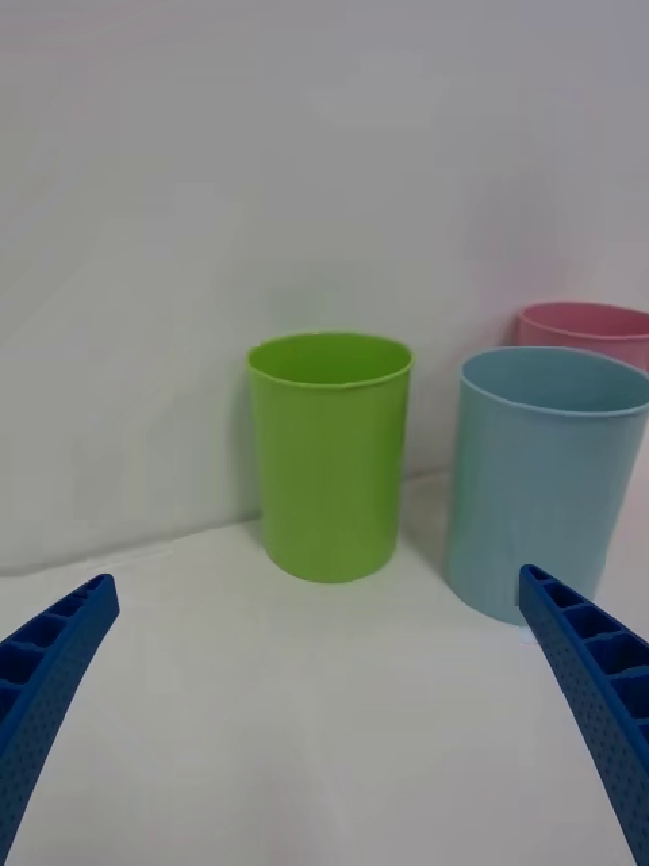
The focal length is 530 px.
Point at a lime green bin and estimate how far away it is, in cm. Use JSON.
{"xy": [327, 430], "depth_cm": 47.2}
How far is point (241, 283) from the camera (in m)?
0.537
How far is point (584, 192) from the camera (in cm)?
64.2
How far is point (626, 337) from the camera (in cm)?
55.7
